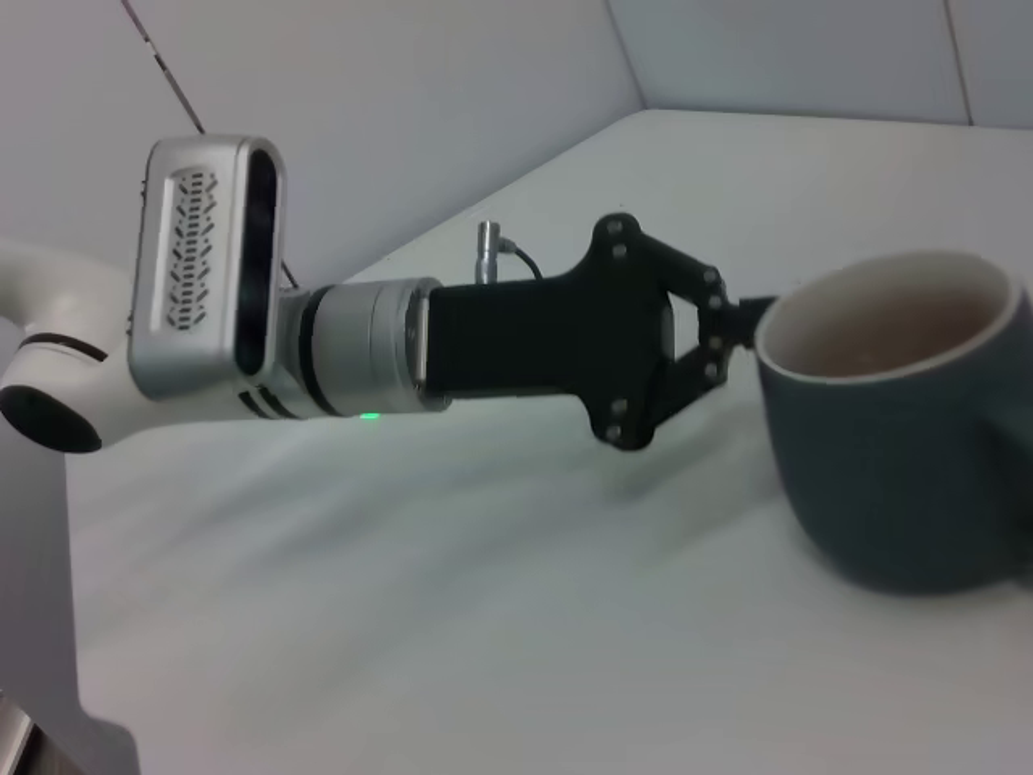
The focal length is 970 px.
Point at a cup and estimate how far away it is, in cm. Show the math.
Pixel: (883, 485)
Edges: (894, 255), (894, 590)
Span in the image = 590 − 255 = 335 px
Real span ≈ 11.1 cm
Depth = focal length × real span / span in the image = 970 × 11.1 / 335 = 32.1 cm
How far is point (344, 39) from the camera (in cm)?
80.5
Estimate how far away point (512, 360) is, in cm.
37.4
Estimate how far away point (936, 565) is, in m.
0.313
